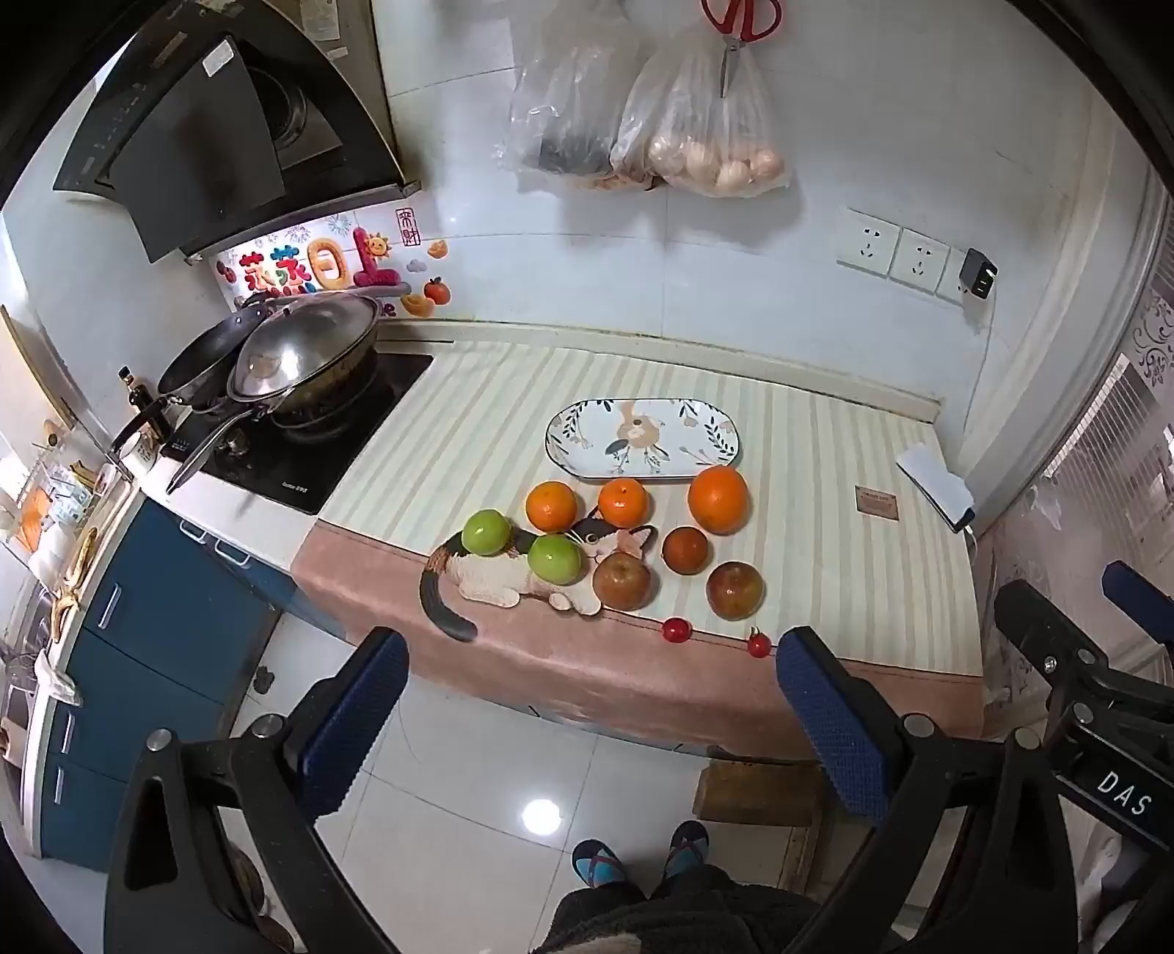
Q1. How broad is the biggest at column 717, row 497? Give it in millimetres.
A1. 79 mm

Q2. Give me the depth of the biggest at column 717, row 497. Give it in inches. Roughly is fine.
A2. 21 in

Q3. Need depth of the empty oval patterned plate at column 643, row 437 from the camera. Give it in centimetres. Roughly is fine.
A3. 66 cm

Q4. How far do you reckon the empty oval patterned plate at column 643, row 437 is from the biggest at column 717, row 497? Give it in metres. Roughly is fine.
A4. 0.18 m

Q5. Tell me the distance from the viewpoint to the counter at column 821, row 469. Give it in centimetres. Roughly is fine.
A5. 62 cm

